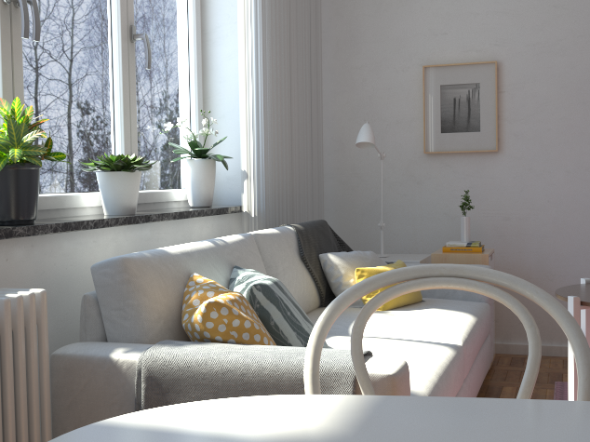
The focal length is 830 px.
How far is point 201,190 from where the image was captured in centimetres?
377

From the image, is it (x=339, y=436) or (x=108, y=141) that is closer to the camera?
(x=339, y=436)

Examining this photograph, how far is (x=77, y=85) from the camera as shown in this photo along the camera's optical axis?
313 cm

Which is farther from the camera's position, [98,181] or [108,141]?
[108,141]

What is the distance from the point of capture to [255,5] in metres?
3.98

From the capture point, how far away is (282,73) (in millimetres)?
4360

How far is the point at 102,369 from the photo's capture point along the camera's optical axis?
2.19 meters

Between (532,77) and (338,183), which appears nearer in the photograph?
(532,77)

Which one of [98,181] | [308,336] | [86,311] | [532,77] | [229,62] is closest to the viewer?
[86,311]

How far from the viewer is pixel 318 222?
4.17 meters

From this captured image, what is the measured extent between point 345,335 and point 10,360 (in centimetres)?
146

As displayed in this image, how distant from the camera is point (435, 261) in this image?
175 inches

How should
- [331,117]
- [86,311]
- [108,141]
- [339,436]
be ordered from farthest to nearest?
1. [331,117]
2. [108,141]
3. [86,311]
4. [339,436]

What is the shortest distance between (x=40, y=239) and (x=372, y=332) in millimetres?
1379

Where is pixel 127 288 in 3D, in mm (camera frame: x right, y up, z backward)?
(-480, -195, -2366)

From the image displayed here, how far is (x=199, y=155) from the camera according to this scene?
12.5 ft

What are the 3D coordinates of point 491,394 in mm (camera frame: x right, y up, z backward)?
(951, -836, -4004)

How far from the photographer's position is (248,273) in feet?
9.26

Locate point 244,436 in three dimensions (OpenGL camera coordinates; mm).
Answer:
(-55, -235, -898)

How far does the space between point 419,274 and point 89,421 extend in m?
1.30

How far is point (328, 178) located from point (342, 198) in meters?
0.16

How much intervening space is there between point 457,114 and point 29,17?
278cm

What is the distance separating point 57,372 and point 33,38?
1.13 metres
